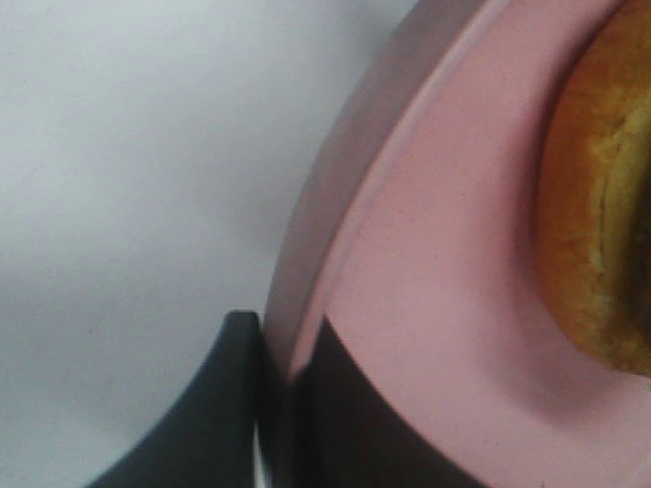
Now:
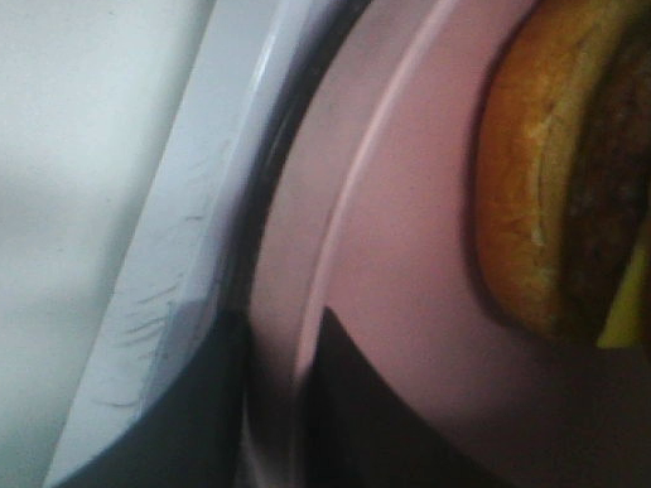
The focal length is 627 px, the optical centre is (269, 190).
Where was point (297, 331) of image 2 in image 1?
moved
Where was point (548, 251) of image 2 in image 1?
moved
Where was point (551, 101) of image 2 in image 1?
moved
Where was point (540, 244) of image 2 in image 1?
moved
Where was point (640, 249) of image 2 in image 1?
out of view
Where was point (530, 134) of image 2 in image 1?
moved
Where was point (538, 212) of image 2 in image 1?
moved
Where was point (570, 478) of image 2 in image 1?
out of view
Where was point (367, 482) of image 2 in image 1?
on the gripper
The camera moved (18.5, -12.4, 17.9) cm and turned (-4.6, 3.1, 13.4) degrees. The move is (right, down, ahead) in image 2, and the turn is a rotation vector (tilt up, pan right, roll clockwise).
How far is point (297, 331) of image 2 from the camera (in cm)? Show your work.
Same point in image 1: it moved, so can't triangulate
Estimated depth ≈ 10.1 cm
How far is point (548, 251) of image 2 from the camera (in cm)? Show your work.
Same point in image 1: it moved, so can't triangulate
Estimated depth ≈ 14.7 cm
